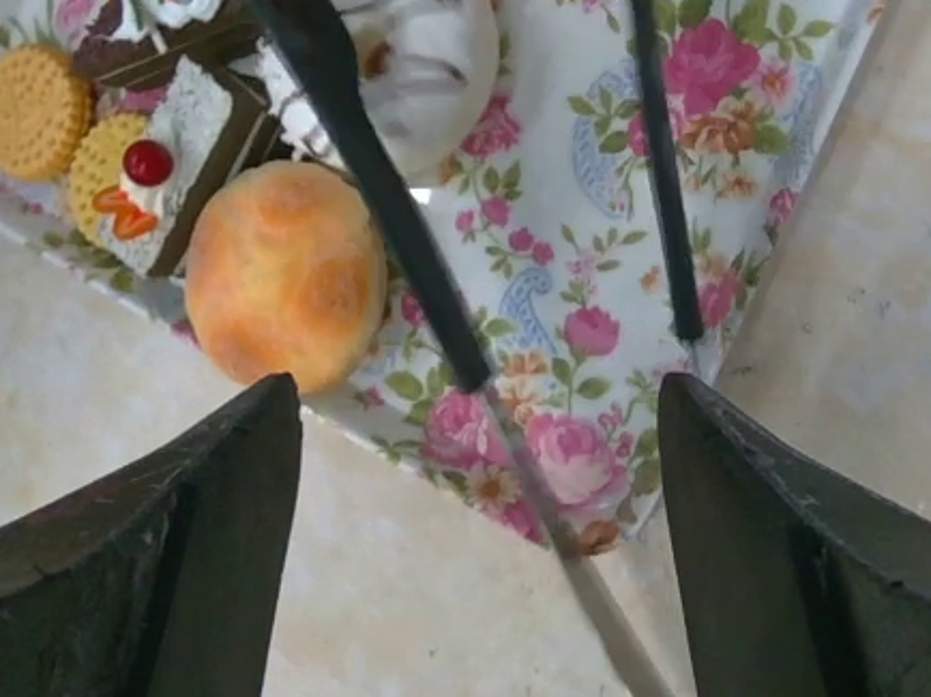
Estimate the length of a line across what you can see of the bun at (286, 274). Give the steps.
True span ~ 6.0 cm
Opposite edges: (187, 257), (385, 292)
Apparent span = sqrt((385 - 187)**2 + (292 - 257)**2) = 201 px
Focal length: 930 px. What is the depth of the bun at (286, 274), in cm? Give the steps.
Depth = focal length * true span / apparent span = 930 * 6.0 / 201 = 27.8 cm
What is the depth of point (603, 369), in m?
0.26
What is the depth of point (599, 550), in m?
0.24
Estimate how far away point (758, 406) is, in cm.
24.8
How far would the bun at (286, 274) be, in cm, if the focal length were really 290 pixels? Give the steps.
Depth = focal length * true span / apparent span = 290 * 6.0 / 201 = 8.7 cm
